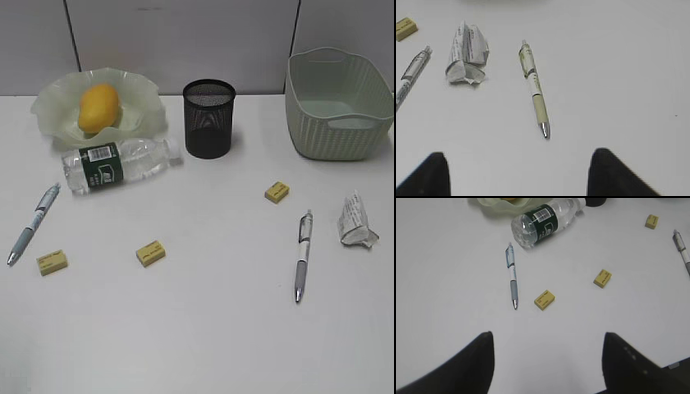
how far sideways is the paper near (465,54) from the tool tip
(A) right 5.7 cm
(B) left 5.7 cm
(B) left 5.7 cm
How far forward until the jaws are level with the paper near (465,54)?
(A) 7.1 cm
(B) 3.3 cm
(C) 32.2 cm
(D) 15.1 cm
(C) 32.2 cm
